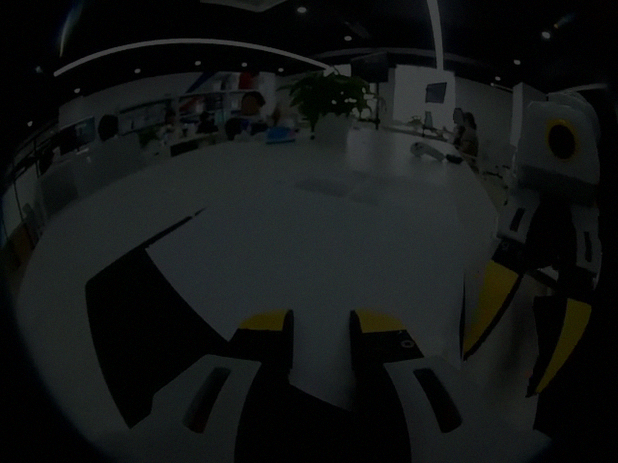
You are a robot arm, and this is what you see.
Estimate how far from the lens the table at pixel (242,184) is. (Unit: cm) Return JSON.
{"value_cm": 33.9}
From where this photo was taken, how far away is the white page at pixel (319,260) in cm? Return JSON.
{"value_cm": 16.9}
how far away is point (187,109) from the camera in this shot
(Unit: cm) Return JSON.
{"value_cm": 350.4}
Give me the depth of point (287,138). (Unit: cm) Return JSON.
{"value_cm": 80.6}
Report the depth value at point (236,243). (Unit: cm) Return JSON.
{"value_cm": 18.8}
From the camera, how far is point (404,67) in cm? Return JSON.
{"value_cm": 372.5}
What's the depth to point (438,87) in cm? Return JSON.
{"value_cm": 200.6}
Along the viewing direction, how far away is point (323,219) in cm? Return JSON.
{"value_cm": 22.8}
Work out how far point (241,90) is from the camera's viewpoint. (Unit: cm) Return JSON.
{"value_cm": 437.2}
